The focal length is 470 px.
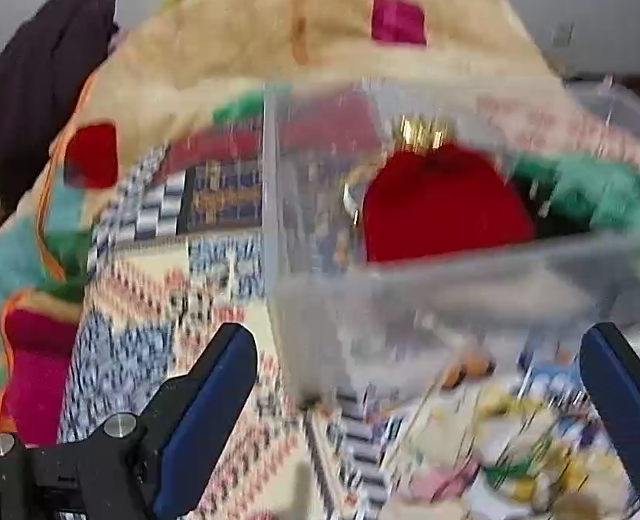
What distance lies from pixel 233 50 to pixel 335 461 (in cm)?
57.5

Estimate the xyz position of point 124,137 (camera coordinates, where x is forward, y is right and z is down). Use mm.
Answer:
(535, -248, -141)

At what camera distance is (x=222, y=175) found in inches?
13.23

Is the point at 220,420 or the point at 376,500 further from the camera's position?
the point at 376,500

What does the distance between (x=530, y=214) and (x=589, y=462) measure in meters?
0.119

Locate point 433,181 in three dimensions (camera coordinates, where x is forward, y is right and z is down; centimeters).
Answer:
(22.5, 5.6, -3.8)

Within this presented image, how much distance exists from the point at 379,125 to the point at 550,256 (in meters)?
0.165

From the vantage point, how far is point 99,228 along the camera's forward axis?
32.3cm

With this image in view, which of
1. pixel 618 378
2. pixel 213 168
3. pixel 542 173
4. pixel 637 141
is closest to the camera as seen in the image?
pixel 618 378

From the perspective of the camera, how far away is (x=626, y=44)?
1520 mm

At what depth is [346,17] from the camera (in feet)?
1.977

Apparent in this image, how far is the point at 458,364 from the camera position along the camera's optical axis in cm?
20.8

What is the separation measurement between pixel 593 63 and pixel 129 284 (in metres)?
1.987

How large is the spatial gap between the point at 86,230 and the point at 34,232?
2.81 inches

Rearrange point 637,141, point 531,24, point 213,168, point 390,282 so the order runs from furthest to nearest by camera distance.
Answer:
point 531,24 > point 213,168 > point 637,141 > point 390,282

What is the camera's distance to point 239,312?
0.240 m

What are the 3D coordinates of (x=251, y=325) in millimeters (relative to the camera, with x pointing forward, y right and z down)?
(234, -35, 33)

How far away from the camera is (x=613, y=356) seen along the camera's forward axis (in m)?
0.084

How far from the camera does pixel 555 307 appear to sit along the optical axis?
0.604 ft

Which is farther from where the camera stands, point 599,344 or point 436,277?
point 436,277

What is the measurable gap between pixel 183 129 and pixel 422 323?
17.81 inches

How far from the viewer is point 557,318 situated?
0.630ft

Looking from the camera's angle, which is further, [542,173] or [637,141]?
[637,141]
